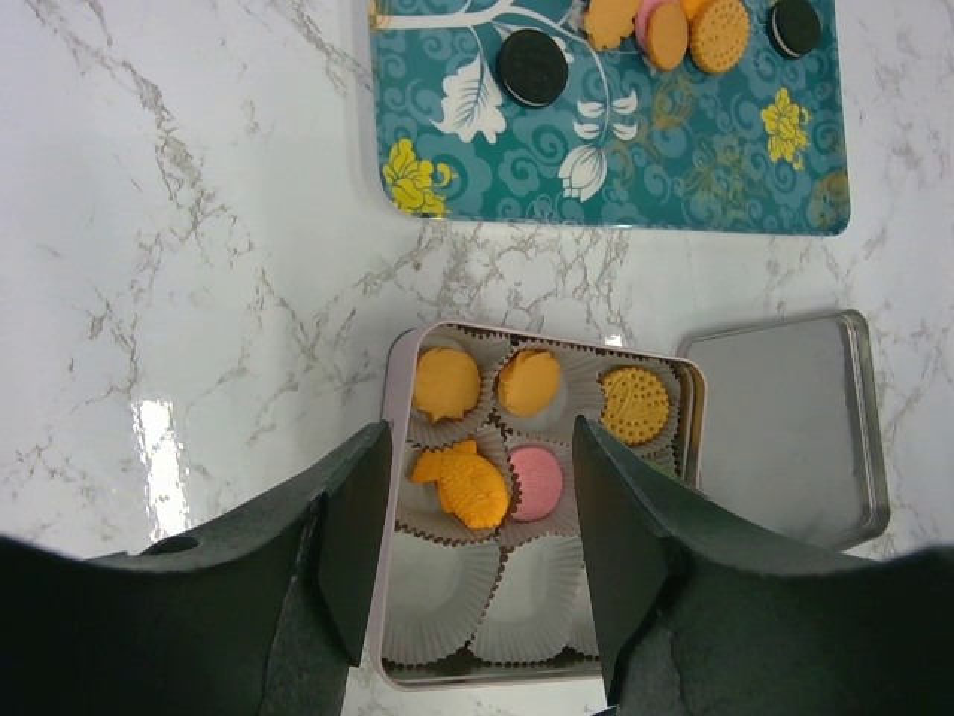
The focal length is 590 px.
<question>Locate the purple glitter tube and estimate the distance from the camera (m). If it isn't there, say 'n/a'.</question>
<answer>n/a</answer>
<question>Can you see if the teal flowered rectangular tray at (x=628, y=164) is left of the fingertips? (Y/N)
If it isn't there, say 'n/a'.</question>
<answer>N</answer>
